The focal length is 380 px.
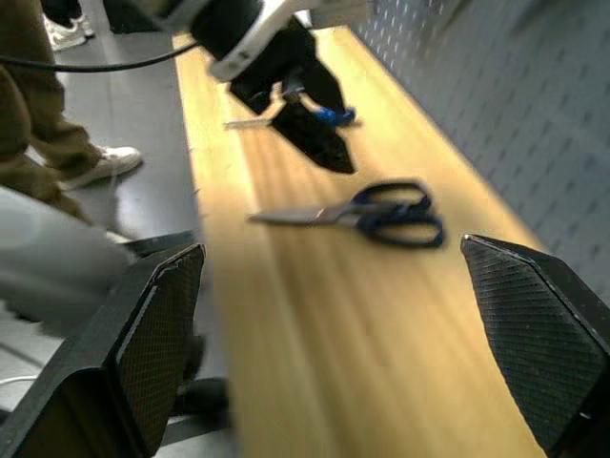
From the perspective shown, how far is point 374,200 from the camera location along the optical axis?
1.189 ft

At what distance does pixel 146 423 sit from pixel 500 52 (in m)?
0.395

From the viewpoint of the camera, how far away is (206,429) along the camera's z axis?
0.807 m

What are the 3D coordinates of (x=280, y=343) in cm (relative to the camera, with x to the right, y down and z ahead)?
(-1.6, 8.2, 26.7)

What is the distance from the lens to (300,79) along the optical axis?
0.252 m

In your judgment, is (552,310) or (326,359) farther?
(326,359)

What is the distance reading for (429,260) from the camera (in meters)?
0.322

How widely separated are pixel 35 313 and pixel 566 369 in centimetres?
36.3

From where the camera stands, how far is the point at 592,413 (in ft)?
0.202

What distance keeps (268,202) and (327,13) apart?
17.2 centimetres

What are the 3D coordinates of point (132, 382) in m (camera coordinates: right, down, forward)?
(-0.028, 0.026, 0.062)

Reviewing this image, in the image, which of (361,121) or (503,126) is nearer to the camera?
(503,126)

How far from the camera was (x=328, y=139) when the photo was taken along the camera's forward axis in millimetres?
284

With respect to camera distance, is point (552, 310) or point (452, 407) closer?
point (552, 310)

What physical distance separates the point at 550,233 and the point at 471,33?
0.680 feet

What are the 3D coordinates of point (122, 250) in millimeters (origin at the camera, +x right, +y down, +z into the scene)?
(-184, 23, 380)

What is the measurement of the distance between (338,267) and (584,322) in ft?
0.830

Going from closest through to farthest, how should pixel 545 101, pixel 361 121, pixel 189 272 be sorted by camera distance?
1. pixel 189 272
2. pixel 545 101
3. pixel 361 121

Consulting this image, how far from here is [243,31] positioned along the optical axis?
0.219 metres

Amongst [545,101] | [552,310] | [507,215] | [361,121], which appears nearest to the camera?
[552,310]

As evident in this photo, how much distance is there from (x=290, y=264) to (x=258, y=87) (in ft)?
0.459

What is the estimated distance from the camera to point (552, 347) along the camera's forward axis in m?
0.067

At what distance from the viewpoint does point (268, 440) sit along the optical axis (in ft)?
0.736
